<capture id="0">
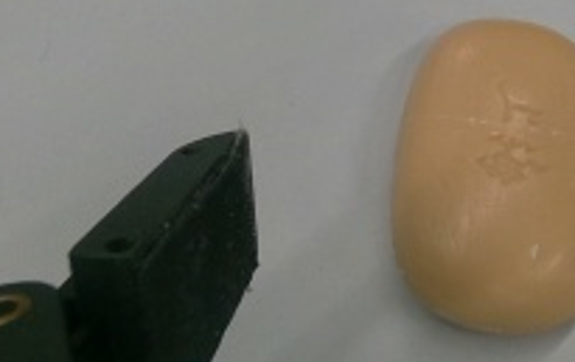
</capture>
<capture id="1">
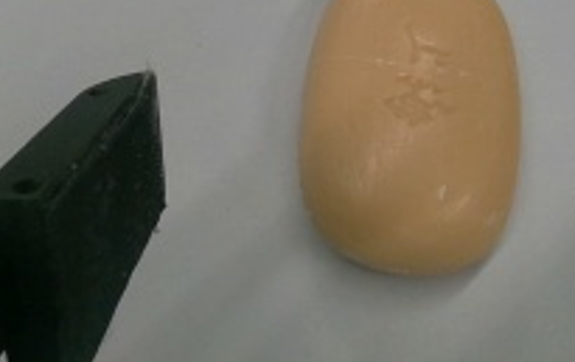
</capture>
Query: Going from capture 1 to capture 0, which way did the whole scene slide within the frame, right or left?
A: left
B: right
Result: B
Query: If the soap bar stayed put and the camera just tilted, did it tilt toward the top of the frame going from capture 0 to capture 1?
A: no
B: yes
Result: A
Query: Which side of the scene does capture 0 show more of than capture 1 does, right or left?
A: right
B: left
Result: B
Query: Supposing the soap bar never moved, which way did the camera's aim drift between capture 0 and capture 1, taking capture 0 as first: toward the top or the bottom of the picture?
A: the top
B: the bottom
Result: B
